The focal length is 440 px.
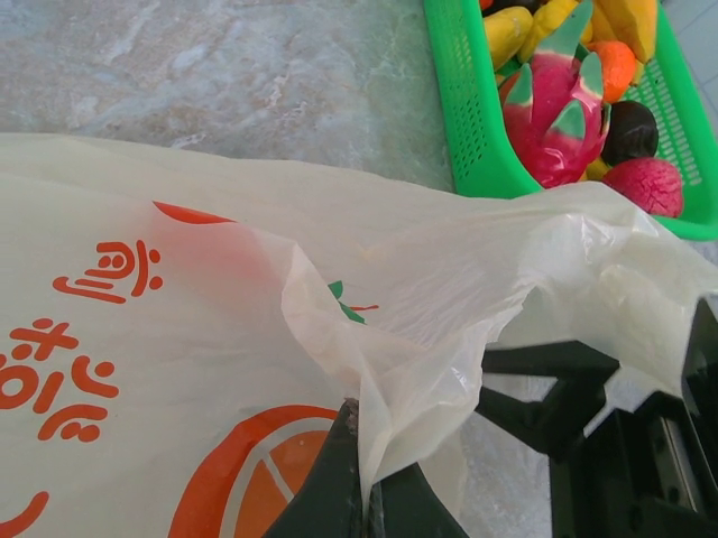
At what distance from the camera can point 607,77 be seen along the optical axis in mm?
390

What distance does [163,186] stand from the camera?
0.279m

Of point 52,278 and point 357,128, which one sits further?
point 357,128

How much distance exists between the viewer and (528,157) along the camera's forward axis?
33.4 centimetres

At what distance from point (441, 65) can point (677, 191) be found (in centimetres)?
23.1

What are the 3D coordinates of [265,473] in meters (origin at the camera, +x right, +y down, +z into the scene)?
(-0.049, 0.106, 0.230)

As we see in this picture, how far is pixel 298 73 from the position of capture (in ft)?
1.217

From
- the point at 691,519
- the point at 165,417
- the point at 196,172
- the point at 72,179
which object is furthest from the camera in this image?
the point at 196,172

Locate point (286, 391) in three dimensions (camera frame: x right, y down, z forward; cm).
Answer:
(-4.2, 7.0, 25.7)

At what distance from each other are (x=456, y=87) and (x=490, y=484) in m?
0.315

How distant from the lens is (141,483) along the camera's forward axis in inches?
8.79

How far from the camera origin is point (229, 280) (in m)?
0.269

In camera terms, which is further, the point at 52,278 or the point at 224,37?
the point at 224,37

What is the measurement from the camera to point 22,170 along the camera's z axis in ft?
0.820

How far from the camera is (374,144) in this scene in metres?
0.376

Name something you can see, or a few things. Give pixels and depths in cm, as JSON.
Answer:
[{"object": "plastic bag", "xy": [168, 325], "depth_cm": 25.6}]

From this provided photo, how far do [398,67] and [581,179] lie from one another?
0.659 feet

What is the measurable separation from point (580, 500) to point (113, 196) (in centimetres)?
29.0
